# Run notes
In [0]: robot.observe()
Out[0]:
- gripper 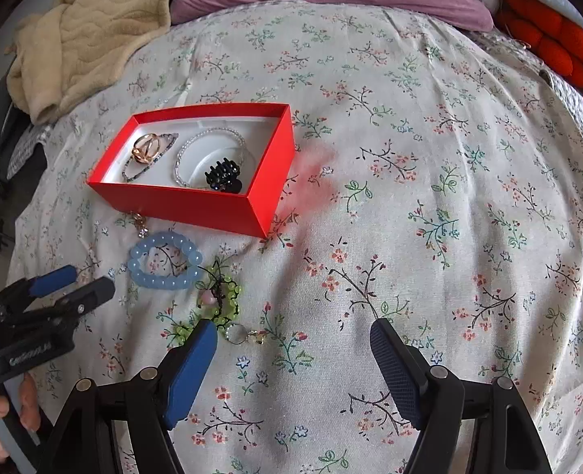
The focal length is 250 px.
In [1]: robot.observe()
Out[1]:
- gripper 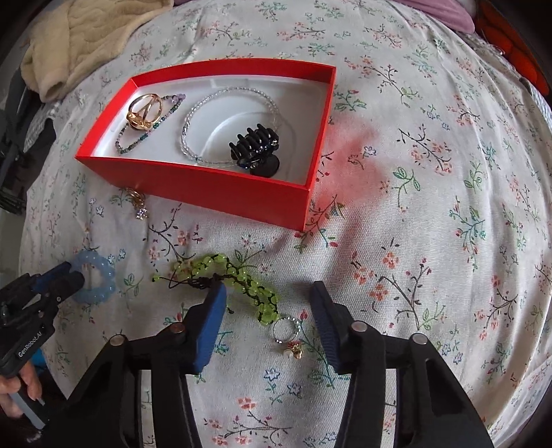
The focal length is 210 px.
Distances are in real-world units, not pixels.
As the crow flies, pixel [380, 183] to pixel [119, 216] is 20.7 cm.
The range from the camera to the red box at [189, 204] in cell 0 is 16.8 cm.
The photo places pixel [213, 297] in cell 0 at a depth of 17.9 cm.
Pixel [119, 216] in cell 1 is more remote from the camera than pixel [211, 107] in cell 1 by 3.1 cm.
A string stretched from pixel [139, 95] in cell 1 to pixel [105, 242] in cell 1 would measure 13.7 cm.
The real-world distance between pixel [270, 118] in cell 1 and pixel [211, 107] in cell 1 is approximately 4.3 cm.
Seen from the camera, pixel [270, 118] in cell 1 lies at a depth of 11.4 cm.
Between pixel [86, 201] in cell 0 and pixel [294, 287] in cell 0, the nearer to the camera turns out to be pixel [294, 287] in cell 0.
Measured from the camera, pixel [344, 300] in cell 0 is 16.2 cm away.
